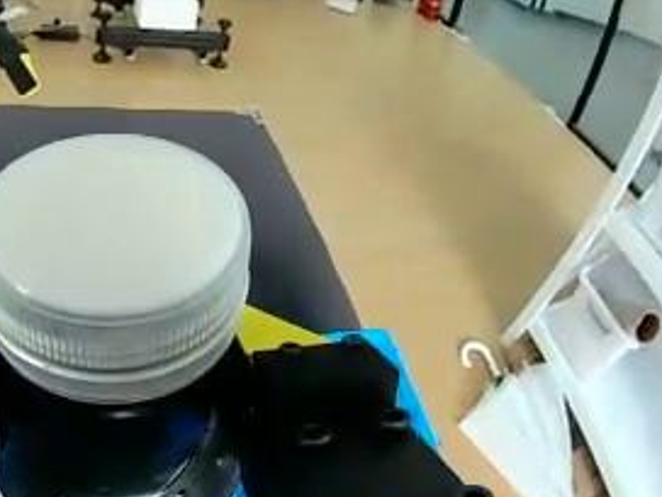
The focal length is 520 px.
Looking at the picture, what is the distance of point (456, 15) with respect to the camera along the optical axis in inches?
161.27

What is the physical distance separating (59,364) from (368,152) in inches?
90.79

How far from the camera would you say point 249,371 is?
9.4cm

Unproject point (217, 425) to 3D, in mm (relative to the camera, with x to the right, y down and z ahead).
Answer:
(-19, 35, 95)

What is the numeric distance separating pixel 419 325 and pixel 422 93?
1.702m

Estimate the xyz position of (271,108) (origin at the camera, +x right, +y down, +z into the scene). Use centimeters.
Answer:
(-27.1, -65.0, 233.6)

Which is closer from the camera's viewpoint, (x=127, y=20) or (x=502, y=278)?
(x=502, y=278)

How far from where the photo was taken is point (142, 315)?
67 millimetres

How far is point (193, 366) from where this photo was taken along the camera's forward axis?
3.05 inches

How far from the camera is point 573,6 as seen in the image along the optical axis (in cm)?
315.7

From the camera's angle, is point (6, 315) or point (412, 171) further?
point (412, 171)

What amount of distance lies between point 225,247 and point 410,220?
6.600 ft

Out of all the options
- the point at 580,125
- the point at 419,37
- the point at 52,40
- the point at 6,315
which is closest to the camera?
the point at 6,315

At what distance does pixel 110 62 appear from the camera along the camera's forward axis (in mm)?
2198

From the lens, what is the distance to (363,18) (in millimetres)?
3640

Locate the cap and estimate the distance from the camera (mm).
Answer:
[113,257], 69 mm

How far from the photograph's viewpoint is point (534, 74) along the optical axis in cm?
357.4

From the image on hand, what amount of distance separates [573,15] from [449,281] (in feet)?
8.207
